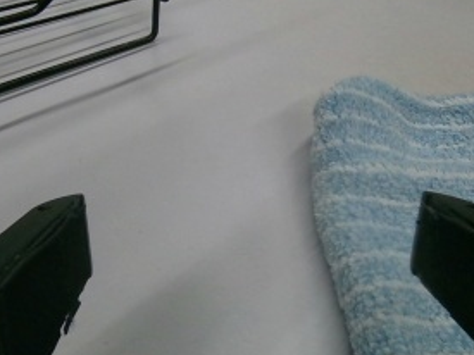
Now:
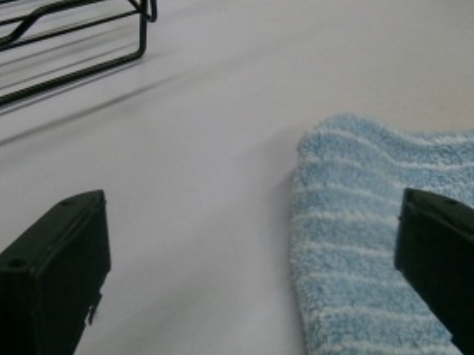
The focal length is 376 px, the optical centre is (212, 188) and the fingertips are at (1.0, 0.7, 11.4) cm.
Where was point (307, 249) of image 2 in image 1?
[331, 201]
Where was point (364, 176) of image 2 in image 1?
[381, 133]
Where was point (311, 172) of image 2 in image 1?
[329, 129]
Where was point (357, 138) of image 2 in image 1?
[372, 98]
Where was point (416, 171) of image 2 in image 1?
[430, 132]
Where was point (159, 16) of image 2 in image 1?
out of view
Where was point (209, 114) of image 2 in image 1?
[224, 90]
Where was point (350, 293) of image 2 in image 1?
[377, 239]
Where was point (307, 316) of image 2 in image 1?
[337, 265]
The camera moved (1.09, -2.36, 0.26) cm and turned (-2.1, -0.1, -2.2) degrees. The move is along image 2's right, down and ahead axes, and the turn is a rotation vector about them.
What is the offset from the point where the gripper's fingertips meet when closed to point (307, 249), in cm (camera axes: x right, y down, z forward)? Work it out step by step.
Same point in image 1: (331, 201)
Lens distortion: small
With the camera's turn undone = (331, 201) rotated by (2.1, 0.1, 2.2) degrees = (331, 192)
Parallax in y = 192 − 249 = -57 px
Pixels from centre = 192 − 188 = 4 px
Depth = (focal length × move down − pixels from centre × move ahead) ÷ parallax = (376 × (-2.36) − 4 × 0.26) ÷ (-57) = (-887.36 − 1.04) ÷ (-57) = -888.4 ÷ (-57) = 15.6 cm
Right of the camera = (x − centre x) × depth ÷ focal length = (307 − 212) × 15.6 ÷ 376 = 3.9 cm
Down from the camera = (y − centre y) × depth ÷ focal length = (249 − 188) × 15.6 ÷ 376 = 2.5 cm
Offset = (right, down, depth) − fingertips = (3.9, 2.5, 15.6) − (1.0, 0.7, 11.4) = (2.9, 1.8, 4.2) cm
Between the fingers? no
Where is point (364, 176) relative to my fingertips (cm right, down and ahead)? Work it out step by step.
Same point in image 1: (381, 133)
Lens distortion: small
With the camera's turn undone = (381, 133) rotated by (2.1, 0.1, 2.2) degrees = (385, 125)
Parallax in y = 125 − 176 = -51 px
Pixels from centre = 125 − 188 = -63 px
Depth = (focal length × move down − pixels from centre × move ahead) ÷ parallax = (376 × (-2.36) − (-63) × 0.26) ÷ (-51) = (-887.36 − (-16.38)) ÷ (-51) = -870.98 ÷ (-51) = 17.1 cm
Right of the camera = (x − centre x) × depth ÷ focal length = (364 − 212) × 17.1 ÷ 376 = 6.9 cm
Down from the camera = (y − centre y) × depth ÷ focal length = (176 − 188) × 17.1 ÷ 376 = -0.5 cm
Offset = (right, down, depth) − fingertips = (6.9, -0.5, 17.1) − (1.0, 0.7, 11.4) = (5.9, -1.2, 5.7) cm
Between the fingers? no
